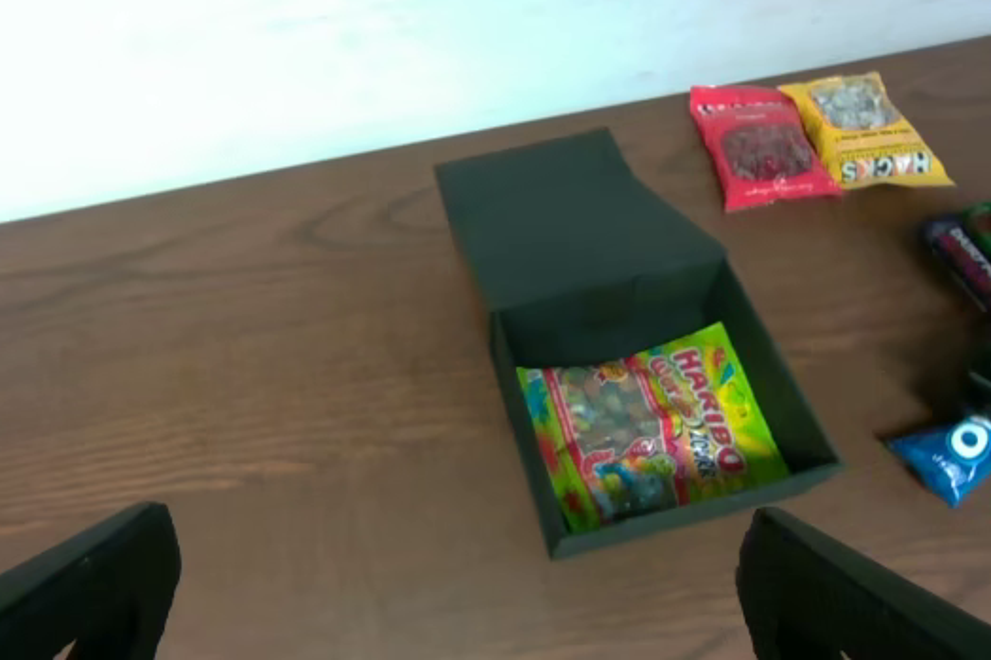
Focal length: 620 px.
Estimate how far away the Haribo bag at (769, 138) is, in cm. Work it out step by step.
Real size ≈ 9.6 cm
Endpoints: (714, 158), (801, 127)
Size in pixels = √((801 − 714)² + (158 − 127)²) = 92 px
Depth = focal length × real size ÷ size in pixels = 620 × 9.6 ÷ 92 = 64.7 cm
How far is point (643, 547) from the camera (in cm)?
46.2
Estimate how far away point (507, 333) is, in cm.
49.8
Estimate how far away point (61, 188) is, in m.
0.680
